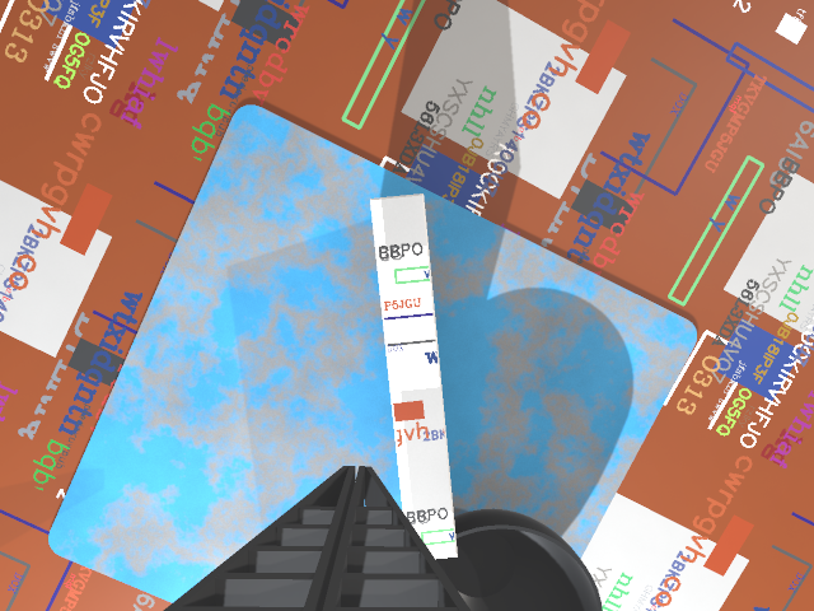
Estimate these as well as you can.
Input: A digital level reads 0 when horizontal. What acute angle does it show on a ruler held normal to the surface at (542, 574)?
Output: 47 degrees
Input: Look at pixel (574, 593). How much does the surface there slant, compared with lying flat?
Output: 66 degrees
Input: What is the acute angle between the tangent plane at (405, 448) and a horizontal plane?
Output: 1 degree
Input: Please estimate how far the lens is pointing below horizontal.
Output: 85 degrees
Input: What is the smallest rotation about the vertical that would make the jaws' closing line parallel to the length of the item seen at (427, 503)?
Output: 83 degrees
